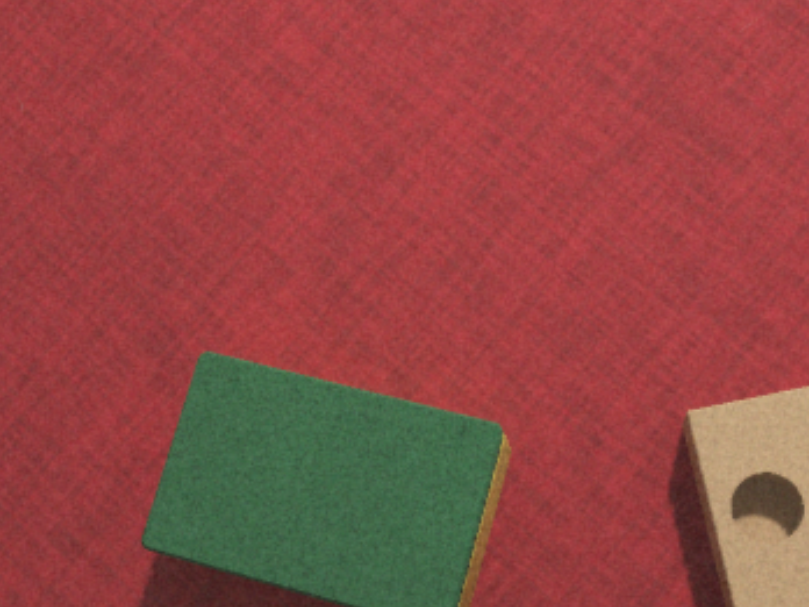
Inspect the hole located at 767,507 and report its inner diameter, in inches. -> 0.8 inches
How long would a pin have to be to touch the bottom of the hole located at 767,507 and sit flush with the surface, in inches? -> 0.4 inches
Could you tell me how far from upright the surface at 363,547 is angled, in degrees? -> 90 degrees
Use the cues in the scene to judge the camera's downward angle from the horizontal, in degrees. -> 72 degrees
